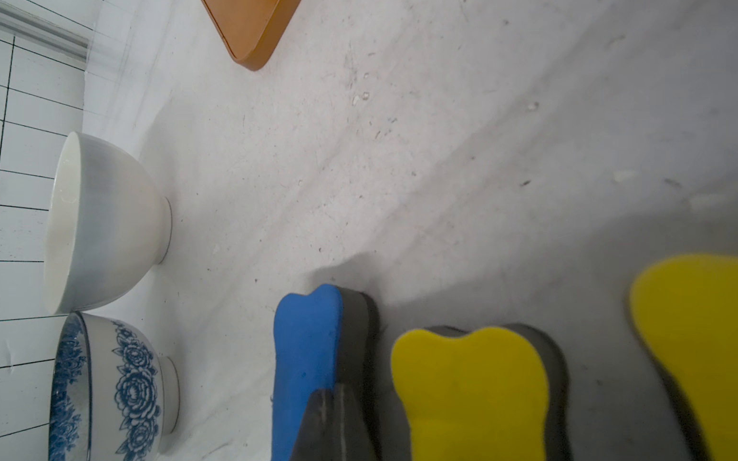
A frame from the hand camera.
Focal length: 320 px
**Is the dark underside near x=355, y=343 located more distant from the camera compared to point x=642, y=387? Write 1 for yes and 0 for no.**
1

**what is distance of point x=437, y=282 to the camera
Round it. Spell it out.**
Eleven centimetres.

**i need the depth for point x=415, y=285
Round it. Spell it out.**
Eleven centimetres.

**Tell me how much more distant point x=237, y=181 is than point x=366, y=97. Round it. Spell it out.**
Five centimetres.

